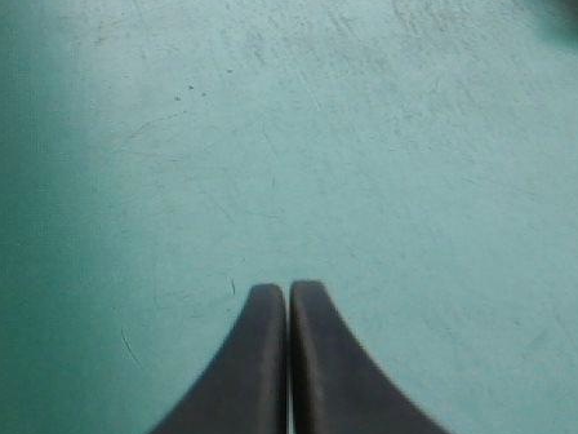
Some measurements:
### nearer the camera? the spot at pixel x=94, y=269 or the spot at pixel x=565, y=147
the spot at pixel x=94, y=269

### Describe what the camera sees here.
The view is filled by a flat teal-green surface with small scratches, scuffs and dark marks. Two dark, blurry gripper fingers reach in from the bottom edge. No separate objects can be made out on the surface, though there is a dark patch in the top right corner.

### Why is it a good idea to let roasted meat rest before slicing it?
Resting helps the meat hold on to more of its juices when it is cut.

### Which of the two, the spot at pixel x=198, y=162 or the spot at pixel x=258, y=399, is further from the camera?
the spot at pixel x=198, y=162

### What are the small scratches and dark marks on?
The teal-green surface

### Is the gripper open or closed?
Closed, or very nearly

